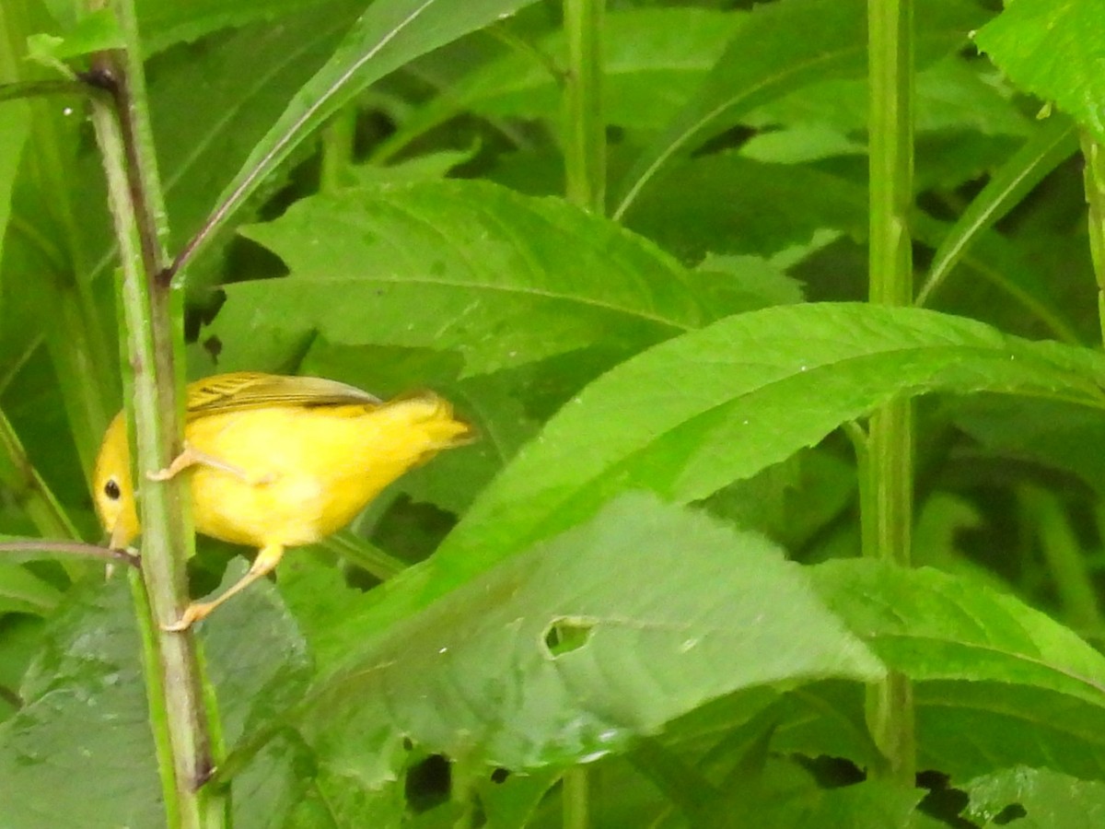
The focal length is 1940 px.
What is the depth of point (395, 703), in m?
0.573
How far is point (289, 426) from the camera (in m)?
0.750
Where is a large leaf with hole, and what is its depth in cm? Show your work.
Position in the image: (581, 645)
Endpoints: (303, 719), (811, 591)
Span in the image = √((811 - 303)² + (719 - 591)²) = 524 px
True span ≈ 15.0 cm
Depth = focal length · true span / span in the image = 1940 · 15.0 / 524 = 55.5 cm
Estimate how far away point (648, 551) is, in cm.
55.3
